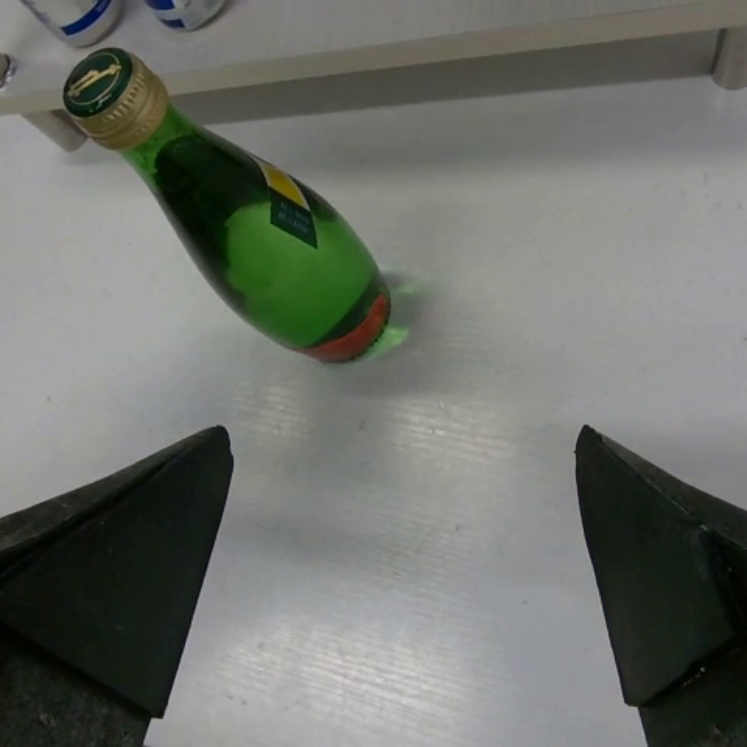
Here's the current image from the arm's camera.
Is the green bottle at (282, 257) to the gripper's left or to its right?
For the green bottle at (282, 257), it's left.
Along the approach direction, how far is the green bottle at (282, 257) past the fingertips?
10.8 cm in the pointing direction.
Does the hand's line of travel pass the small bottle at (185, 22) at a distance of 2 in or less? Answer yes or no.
no
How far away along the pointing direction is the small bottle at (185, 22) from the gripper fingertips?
I'd say 30.2 cm.
